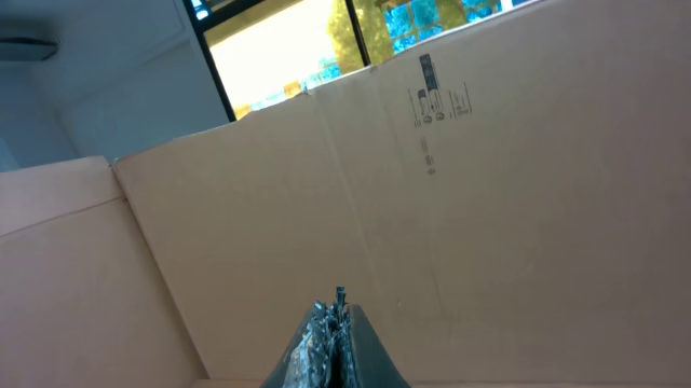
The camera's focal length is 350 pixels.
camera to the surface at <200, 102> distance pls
296.7cm from the camera.

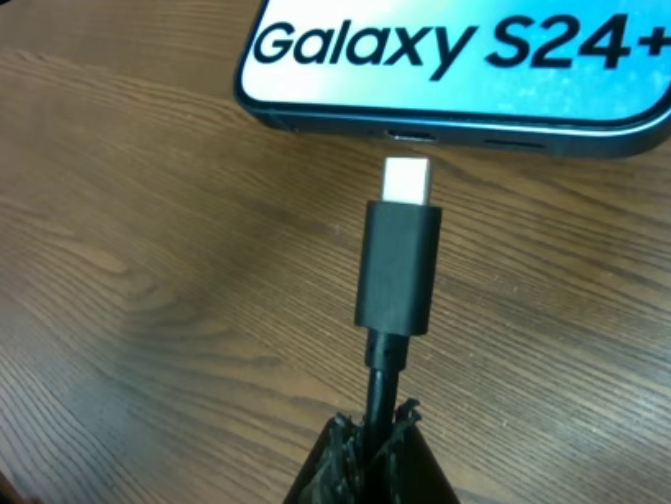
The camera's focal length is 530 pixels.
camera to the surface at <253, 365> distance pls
36.0cm from the camera.

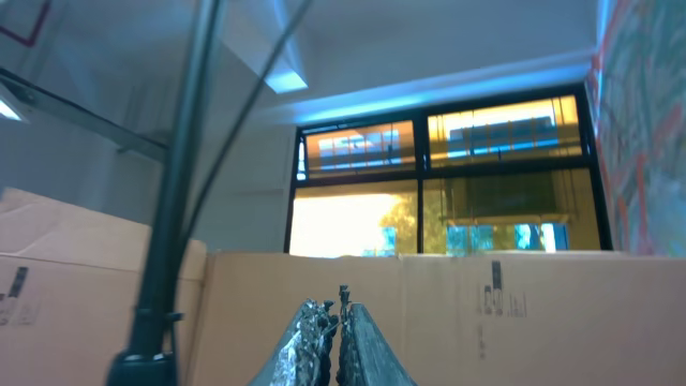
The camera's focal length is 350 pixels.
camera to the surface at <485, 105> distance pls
284.9cm from the camera.

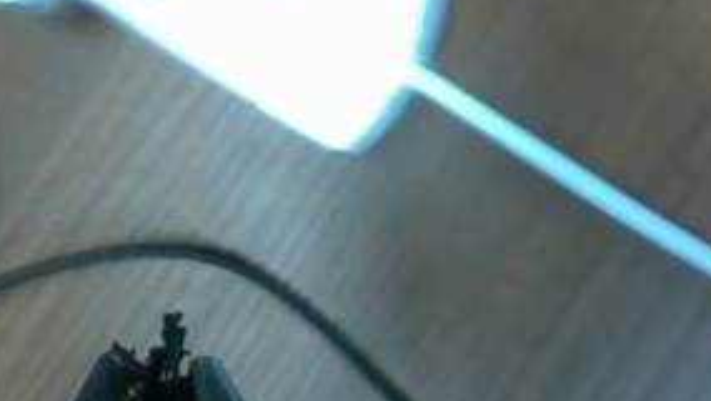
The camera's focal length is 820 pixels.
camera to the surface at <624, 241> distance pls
26.9cm from the camera.

